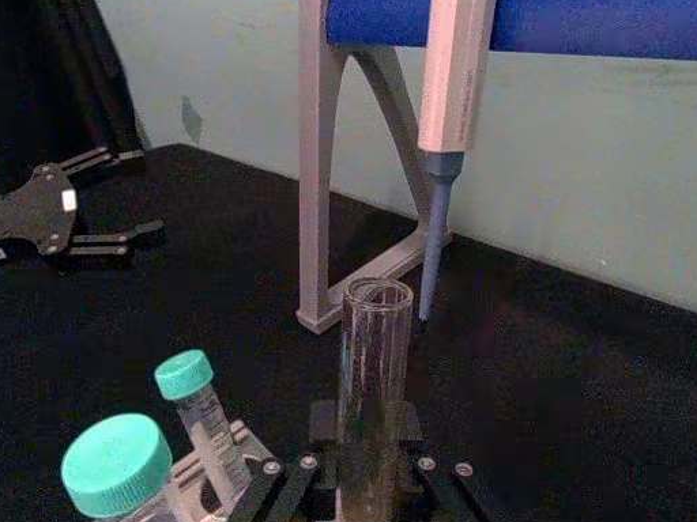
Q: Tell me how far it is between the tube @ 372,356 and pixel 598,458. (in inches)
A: 9
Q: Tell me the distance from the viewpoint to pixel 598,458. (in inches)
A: 11
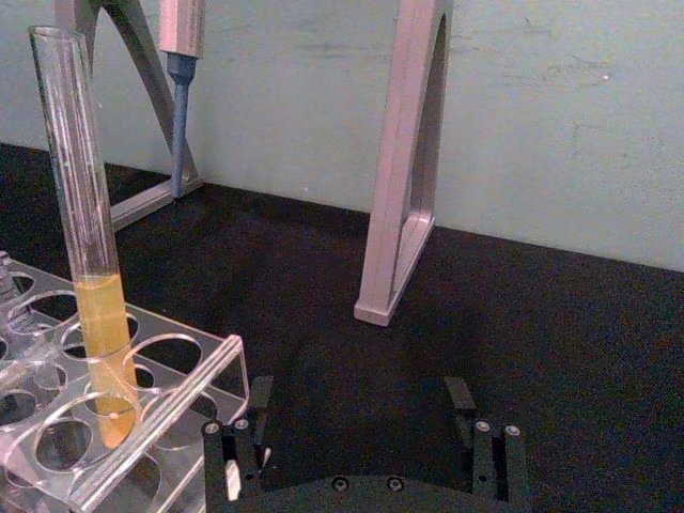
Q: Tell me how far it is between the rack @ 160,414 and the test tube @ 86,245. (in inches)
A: 3
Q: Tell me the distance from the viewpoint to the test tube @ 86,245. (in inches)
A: 6
